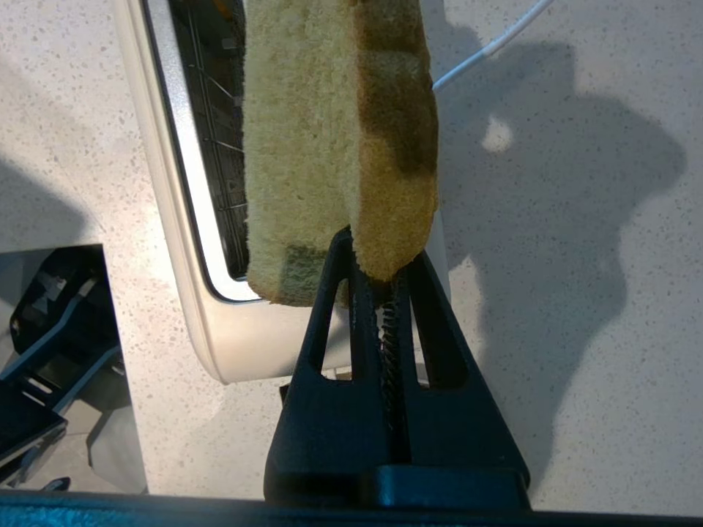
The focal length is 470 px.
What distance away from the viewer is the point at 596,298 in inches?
15.46

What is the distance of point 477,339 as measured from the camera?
393 mm

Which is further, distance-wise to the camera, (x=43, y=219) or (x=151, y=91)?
(x=43, y=219)

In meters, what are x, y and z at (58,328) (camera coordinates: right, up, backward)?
(-0.566, -0.125, -0.886)

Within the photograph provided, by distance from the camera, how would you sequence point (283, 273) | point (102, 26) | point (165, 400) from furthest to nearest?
point (165, 400) > point (102, 26) > point (283, 273)

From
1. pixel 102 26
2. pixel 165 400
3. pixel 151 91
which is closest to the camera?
pixel 151 91

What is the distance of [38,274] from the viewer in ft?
3.063

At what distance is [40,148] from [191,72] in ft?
0.724

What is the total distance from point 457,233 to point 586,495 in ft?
0.864

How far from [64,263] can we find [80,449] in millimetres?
508

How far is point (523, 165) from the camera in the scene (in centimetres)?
37.2

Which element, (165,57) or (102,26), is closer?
(165,57)

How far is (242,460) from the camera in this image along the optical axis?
1.290ft

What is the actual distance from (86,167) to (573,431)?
450 mm

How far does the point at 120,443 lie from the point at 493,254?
92.2 centimetres

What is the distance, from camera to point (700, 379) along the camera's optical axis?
1.343 feet

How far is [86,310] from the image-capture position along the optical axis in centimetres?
94.4

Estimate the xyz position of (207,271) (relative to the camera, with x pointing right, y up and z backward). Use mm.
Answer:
(-62, -4, -200)

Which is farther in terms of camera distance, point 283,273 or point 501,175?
point 501,175

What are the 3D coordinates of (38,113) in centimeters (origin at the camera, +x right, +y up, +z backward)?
(-23.2, 11.1, -33.8)

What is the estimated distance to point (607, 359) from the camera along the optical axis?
15.82 inches

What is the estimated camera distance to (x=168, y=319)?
0.370 m

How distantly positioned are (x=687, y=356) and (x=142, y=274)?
0.450 m
